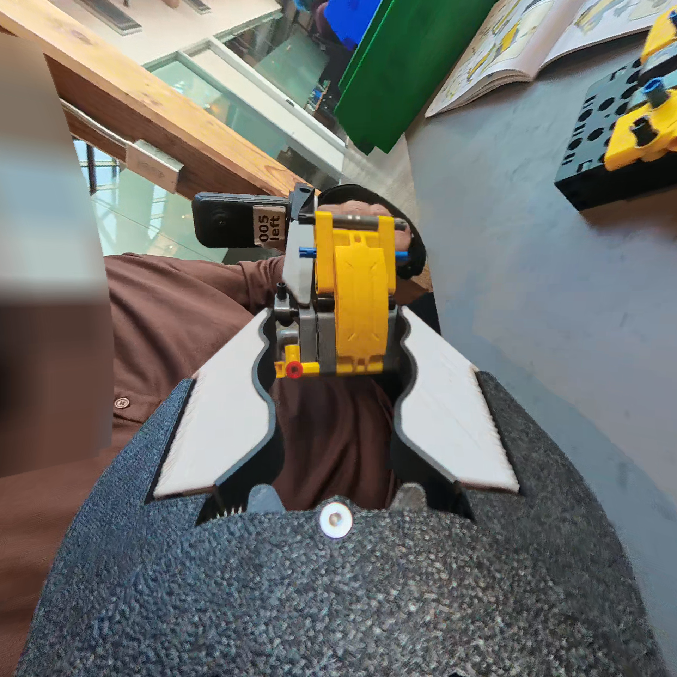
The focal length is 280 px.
Question: depth from camera for point (142, 350)
Answer: 319 millimetres

Question: Please compute the straight-line distance between point (524, 200) and point (185, 224).
Answer: 4174 millimetres

Question: How far apart, point to point, are point (620, 2) and point (13, 620)?
Answer: 530 millimetres

Question: What distance separates point (524, 200) from the camera?
Answer: 181 millimetres

Question: Say whether point (13, 620) sits closer to the lens than point (185, 224) does. (Y/N)
Answer: Y

Question: What's the depth of point (620, 2) in this frame?
Answer: 165 millimetres

